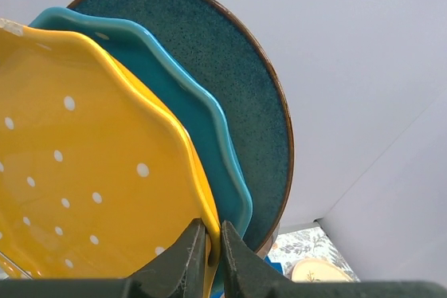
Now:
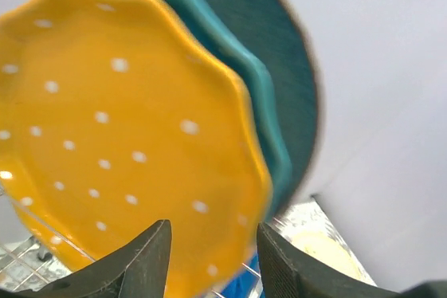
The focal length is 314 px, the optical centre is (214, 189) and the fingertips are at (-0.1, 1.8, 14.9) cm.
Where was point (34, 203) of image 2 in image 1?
[4, 237]
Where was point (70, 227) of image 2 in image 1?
[40, 263]
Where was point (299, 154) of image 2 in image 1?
[274, 189]
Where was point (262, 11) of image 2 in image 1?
[229, 44]
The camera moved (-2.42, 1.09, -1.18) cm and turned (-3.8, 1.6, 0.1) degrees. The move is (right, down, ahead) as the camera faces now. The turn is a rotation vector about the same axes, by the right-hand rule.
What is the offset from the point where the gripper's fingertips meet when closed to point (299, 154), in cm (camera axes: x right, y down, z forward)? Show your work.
In image 1: (274, 189)
Lens distortion: small
Without the rotation = (274, 189) rotated by (3.8, -1.6, -0.1) degrees = (265, 168)
Shift in x = 265 - 299 = -34 px
Pixels from centre = 265 - 214 = 51 px
Depth = (focal length * move right - pixels from centre * move ahead) / shift = (314 * (-2.42) - 51 * (-1.18)) / (-34) = (-759.88 - (-60.18)) / (-34) = -699.7 / (-34) = 20.6 cm
Right of the camera = (x - centre x) * depth / focal length = (299 - 214) * 20.6 / 314 = 5.6 cm
Down from the camera = (y - centre y) * depth / focal length = (154 - 189) * 20.6 / 314 = -2.3 cm
Offset = (right, down, depth) - fingertips = (5.6, -2.3, 20.6) - (-0.1, 1.8, 14.9) = (5.7, -4.1, 5.7) cm
Between the fingers? no
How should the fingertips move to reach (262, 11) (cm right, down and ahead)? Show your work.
In image 1: (229, 44)
Lens distortion: small
Without the rotation = (229, 44) rotated by (3.8, -1.6, -0.1) degrees = (220, 18)
Shift in x = 220 - 262 = -42 px
Pixels from centre = 220 - 214 = 6 px
Depth = (focal length * move right - pixels from centre * move ahead) / shift = (314 * (-2.42) - 6 * (-1.18)) / (-42) = (-759.88 - (-7.08)) / (-42) = -752.8 / (-42) = 17.9 cm
Right of the camera: about 2.8 cm
Down from the camera: about -10.3 cm
Offset = (right, down, depth) - fingertips = (2.8, -10.3, 17.9) - (-0.1, 1.8, 14.9) = (2.9, -12.1, 3.0) cm
Between the fingers? no
